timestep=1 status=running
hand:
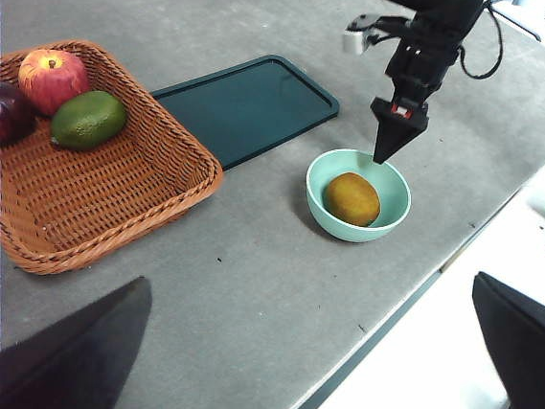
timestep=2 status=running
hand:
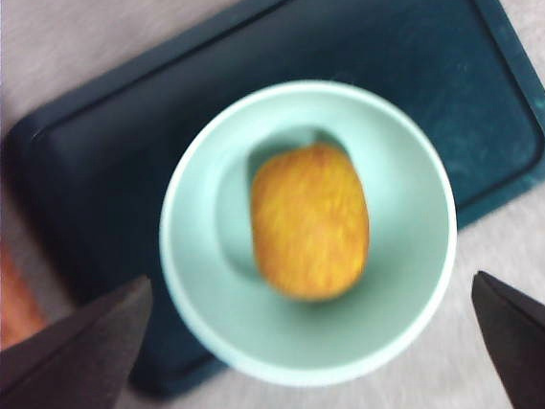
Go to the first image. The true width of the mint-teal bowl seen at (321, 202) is 11.9 cm.
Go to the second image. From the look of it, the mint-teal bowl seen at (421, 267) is 19.2 cm from the camera.
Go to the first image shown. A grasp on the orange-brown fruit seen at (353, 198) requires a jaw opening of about 6.6 cm.
